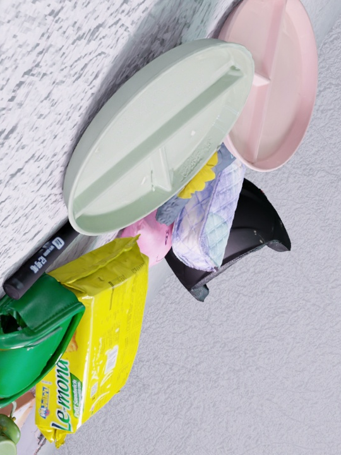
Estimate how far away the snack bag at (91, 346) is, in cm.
72.6
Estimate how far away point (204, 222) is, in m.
0.914
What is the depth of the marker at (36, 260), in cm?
57.0
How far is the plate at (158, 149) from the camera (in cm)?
55.1
